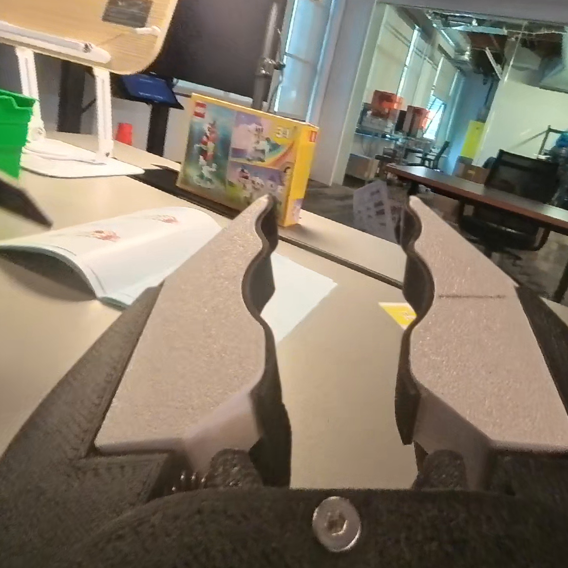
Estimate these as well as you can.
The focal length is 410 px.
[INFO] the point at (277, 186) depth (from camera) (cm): 55.9
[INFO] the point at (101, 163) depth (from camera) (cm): 66.1
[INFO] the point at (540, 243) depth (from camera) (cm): 261.9
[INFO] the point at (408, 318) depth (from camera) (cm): 37.7
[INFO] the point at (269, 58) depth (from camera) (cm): 77.6
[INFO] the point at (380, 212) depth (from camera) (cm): 246.3
